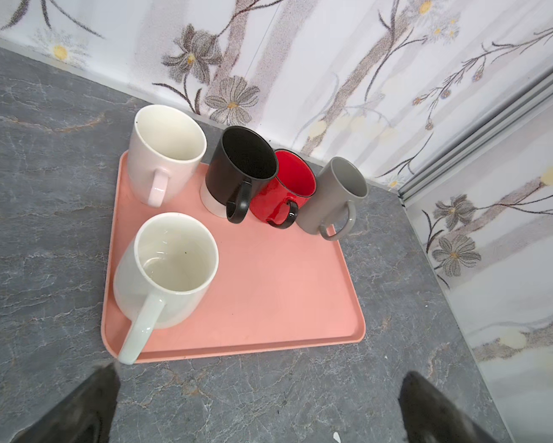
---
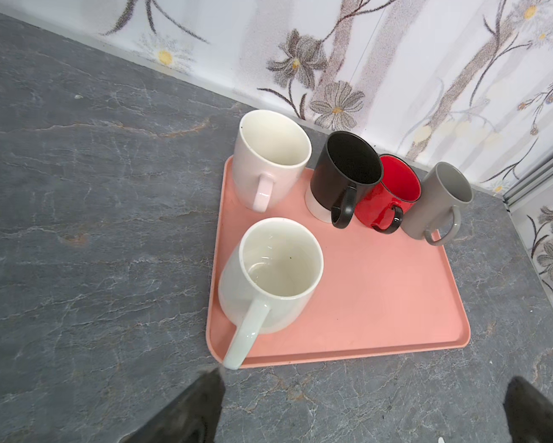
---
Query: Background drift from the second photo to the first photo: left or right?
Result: left
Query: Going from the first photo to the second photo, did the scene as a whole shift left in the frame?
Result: no
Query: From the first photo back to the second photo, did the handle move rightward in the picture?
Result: yes
